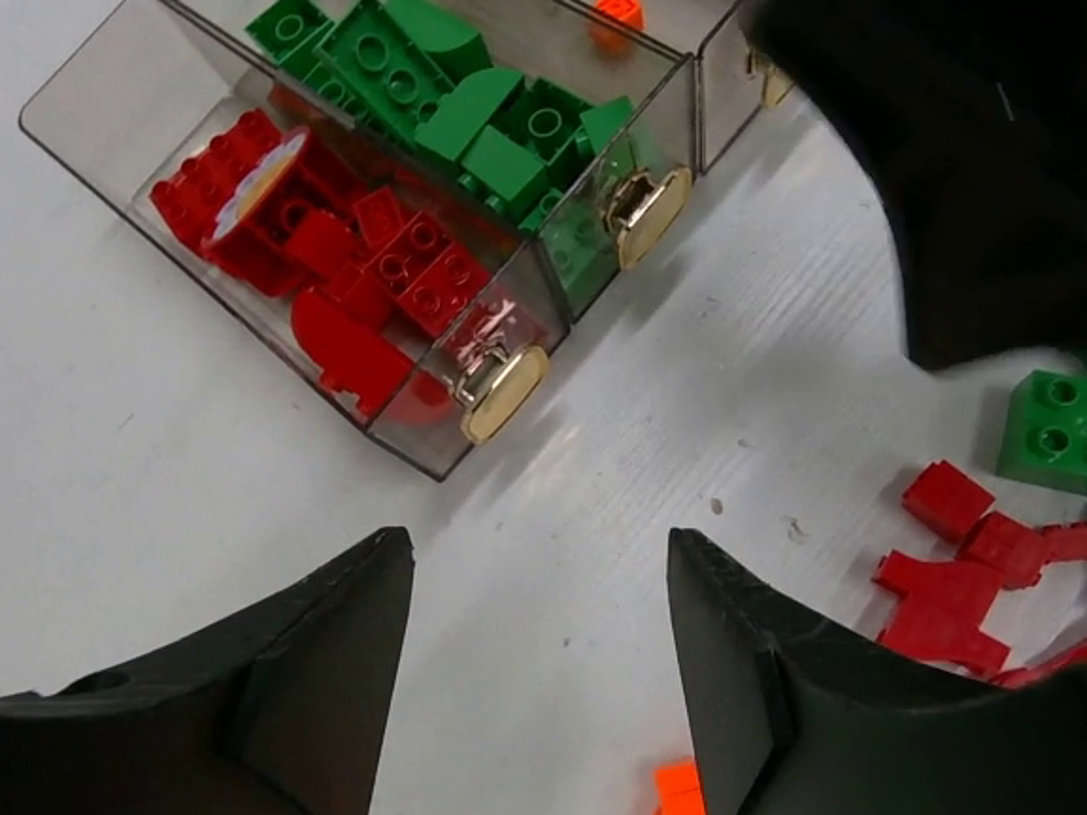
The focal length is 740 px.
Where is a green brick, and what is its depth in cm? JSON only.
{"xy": [1074, 425], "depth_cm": 22.3}
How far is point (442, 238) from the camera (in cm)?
26.9
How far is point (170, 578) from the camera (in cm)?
29.4
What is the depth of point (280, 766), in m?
0.083
